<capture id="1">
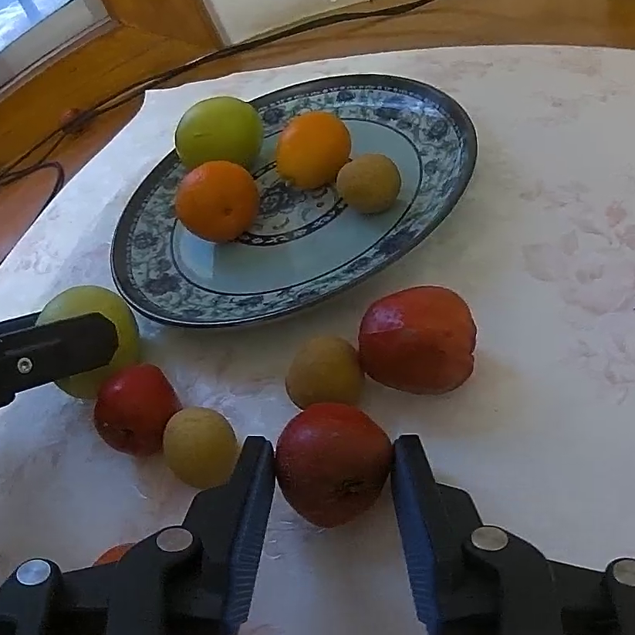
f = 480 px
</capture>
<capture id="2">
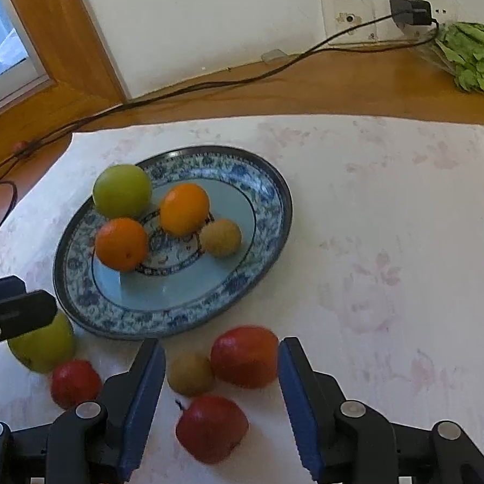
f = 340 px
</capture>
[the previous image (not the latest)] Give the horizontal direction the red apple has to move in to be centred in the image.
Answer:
right
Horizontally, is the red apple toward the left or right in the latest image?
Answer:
left
